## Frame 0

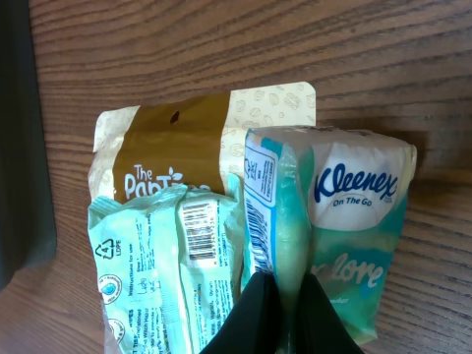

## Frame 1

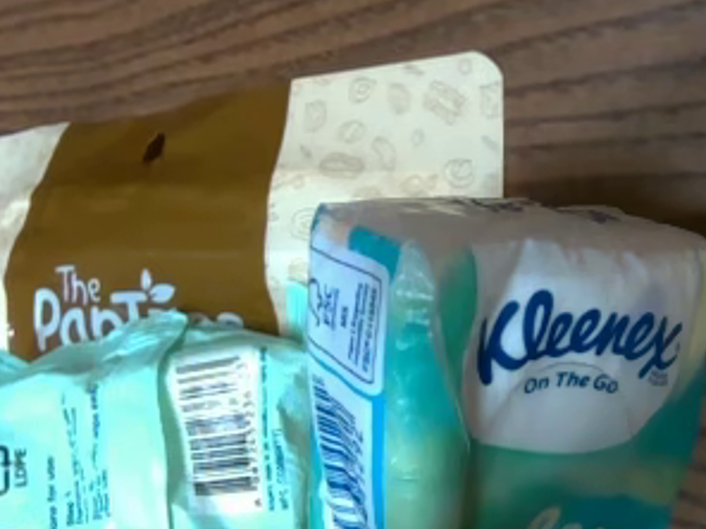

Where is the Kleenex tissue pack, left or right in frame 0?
right
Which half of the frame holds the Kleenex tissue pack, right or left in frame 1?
right
